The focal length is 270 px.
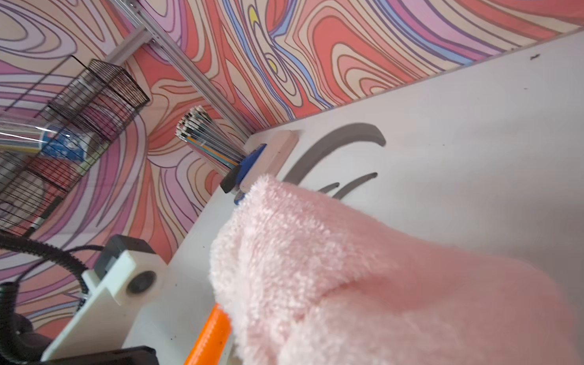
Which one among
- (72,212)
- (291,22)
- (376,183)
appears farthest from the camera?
(72,212)

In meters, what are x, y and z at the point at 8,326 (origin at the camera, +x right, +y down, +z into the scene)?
(-0.182, 0.087, 0.174)

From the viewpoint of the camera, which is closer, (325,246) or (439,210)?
(325,246)

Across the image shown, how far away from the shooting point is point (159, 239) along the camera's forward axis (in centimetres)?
74.6

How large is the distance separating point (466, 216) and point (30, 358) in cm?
37.6

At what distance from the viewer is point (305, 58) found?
1.919ft

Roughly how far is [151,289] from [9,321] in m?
0.08

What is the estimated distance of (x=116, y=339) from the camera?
0.705 ft

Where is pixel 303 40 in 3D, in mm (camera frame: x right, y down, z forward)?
(24, -272, 553)

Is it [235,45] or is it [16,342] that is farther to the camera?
[235,45]

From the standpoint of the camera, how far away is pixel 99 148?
0.55m

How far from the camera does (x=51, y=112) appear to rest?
595 millimetres

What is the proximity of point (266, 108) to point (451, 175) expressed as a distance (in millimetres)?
587

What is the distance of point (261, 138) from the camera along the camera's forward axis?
79.1 cm

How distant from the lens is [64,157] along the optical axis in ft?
1.71

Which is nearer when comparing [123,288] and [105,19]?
[123,288]

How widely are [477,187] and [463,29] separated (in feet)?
0.83

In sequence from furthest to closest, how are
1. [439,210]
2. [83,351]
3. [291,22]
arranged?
[291,22] → [439,210] → [83,351]

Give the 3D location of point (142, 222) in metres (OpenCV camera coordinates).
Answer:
(-0.398, 0.100, 0.722)

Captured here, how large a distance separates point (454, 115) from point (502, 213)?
157 millimetres

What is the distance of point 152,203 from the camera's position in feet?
2.43

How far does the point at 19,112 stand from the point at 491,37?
2.924 feet

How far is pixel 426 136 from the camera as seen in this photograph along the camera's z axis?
0.36 m
